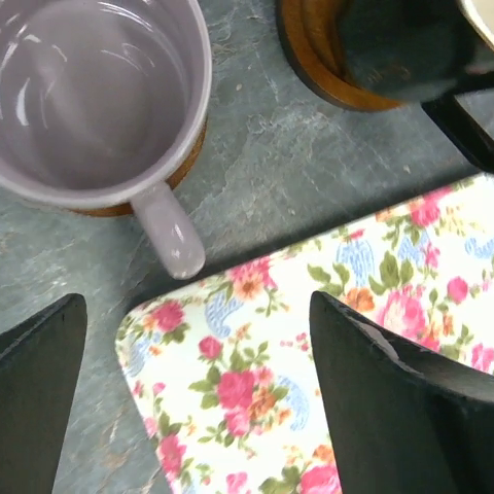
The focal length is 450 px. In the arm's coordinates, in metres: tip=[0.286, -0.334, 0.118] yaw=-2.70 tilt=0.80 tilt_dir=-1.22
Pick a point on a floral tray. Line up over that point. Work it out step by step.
Floral tray: at (478, 268)
Spot straight below the gripper: (179, 266)
Gap right in the picture ≈ 0.182 m
Gap up in the picture ≈ -0.004 m
Picture right, in the arm's axes = (cos(yaw), sin(yaw)) = (cos(-2.70), sin(-2.70)) = (-0.904, -0.427)
Picture up, in the arm's axes = (-sin(yaw), cos(yaw)) = (0.427, -0.904)
Move = gap right × picture right + gap up × picture up = 0.182 × (-0.904, -0.427) + (-0.004) × (0.427, -0.904) = (-0.166, -0.074) m
Target = tip + move = (0.286, -0.334) + (-0.166, -0.074) = (0.120, -0.408) m
Length of the move = √((-0.166)² + (-0.074)²) = 0.182 m
Lined up already (within 0.02 m)? 0.182 ≥ 0.02, so no
